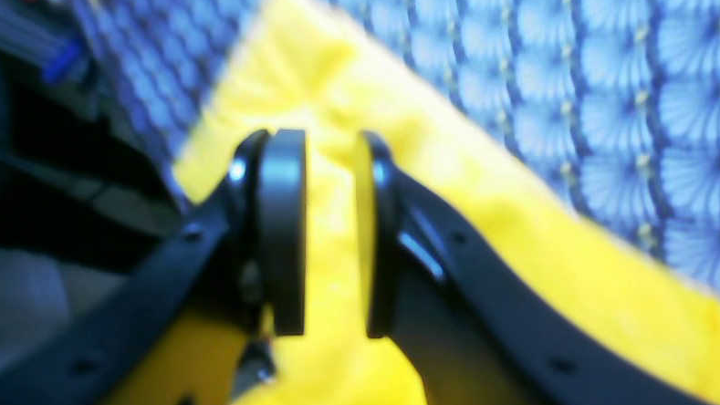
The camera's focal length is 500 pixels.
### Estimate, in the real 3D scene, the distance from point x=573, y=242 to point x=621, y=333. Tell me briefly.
About 1.5 inches.

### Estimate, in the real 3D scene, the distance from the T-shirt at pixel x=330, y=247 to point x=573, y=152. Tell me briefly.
About 4.5 inches.

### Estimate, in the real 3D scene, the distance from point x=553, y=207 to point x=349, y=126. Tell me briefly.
About 3.9 inches.

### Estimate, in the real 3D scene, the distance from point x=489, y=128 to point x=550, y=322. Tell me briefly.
About 7.0 inches.

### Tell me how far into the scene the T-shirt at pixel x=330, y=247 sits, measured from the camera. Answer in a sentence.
It's 9.3 inches away.

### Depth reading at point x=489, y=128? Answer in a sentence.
That's 9.3 inches.

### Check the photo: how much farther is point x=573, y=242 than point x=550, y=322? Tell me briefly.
Roughly 5.5 inches farther from the camera.

